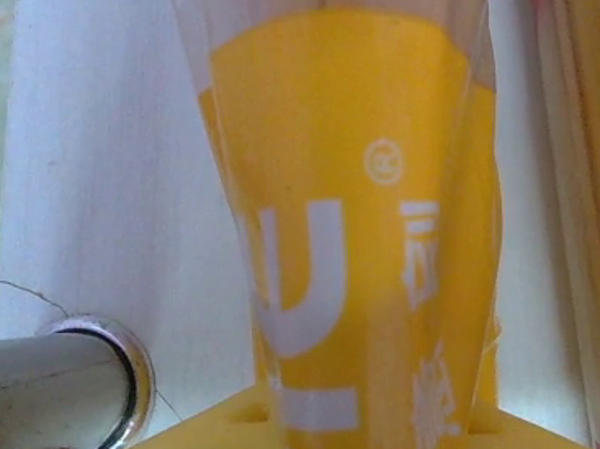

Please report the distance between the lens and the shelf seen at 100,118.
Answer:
Approximately 5.8 inches
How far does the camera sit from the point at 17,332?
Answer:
Approximately 5.7 inches
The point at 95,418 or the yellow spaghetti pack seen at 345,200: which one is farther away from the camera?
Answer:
The point at 95,418
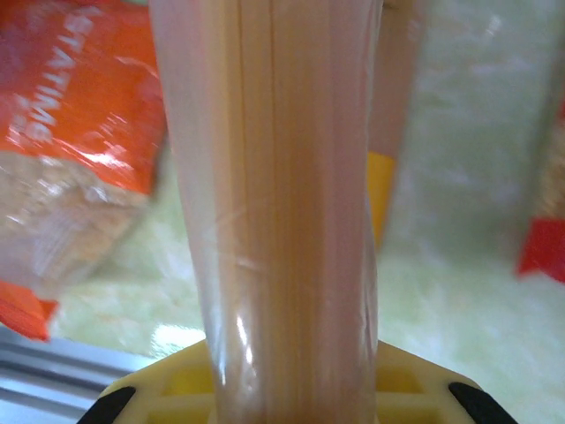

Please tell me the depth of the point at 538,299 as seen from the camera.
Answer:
Approximately 8.8 inches
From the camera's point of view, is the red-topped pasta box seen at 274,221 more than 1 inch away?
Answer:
Yes
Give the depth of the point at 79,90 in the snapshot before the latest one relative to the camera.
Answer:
Approximately 5.8 inches
